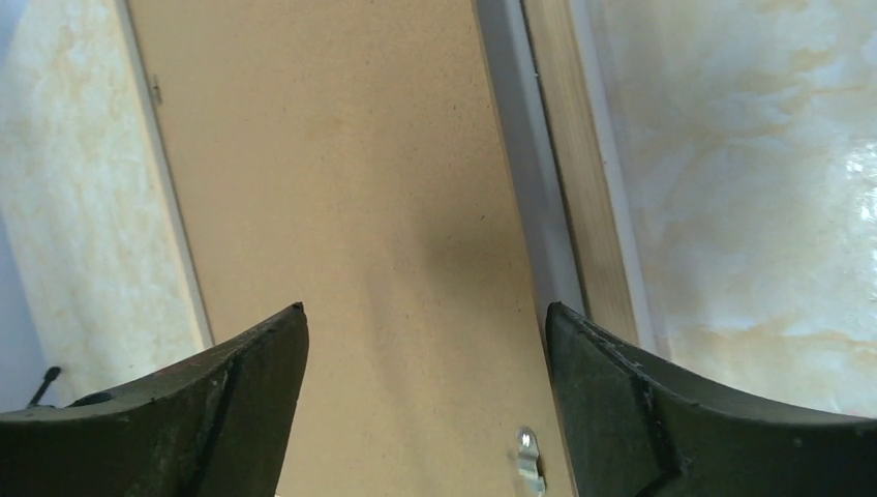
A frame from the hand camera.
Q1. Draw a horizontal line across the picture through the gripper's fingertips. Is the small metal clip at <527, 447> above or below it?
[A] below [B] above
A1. A

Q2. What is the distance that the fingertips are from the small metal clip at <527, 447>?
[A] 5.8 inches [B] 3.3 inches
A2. B

